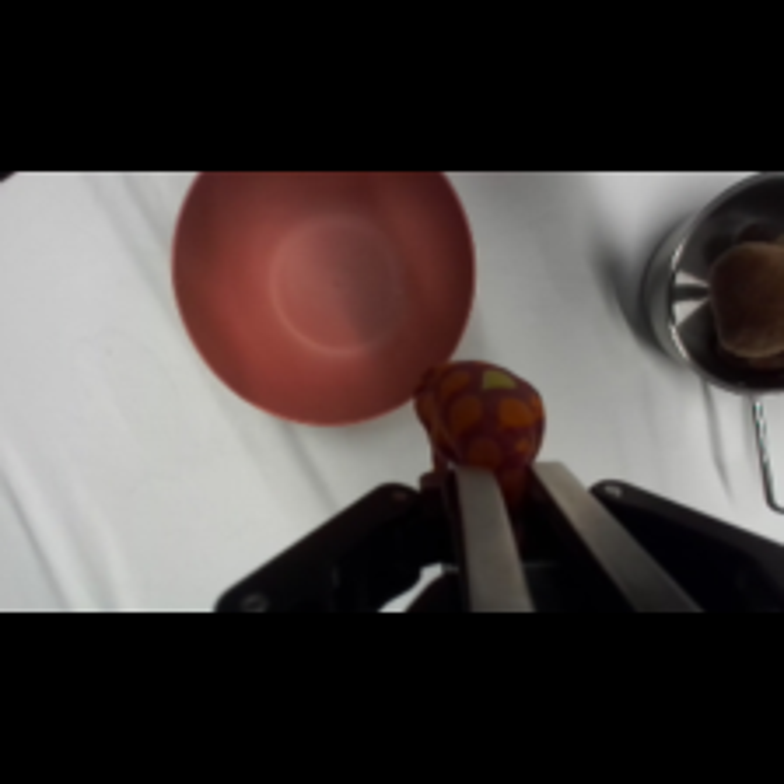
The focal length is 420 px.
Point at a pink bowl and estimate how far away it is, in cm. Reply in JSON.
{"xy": [323, 288], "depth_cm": 29.9}
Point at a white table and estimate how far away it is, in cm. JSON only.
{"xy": [106, 474], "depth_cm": 33.0}
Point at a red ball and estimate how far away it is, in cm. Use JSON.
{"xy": [481, 414], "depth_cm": 12.5}
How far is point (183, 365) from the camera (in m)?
0.313
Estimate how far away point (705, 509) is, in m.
0.334
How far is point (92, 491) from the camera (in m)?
0.332
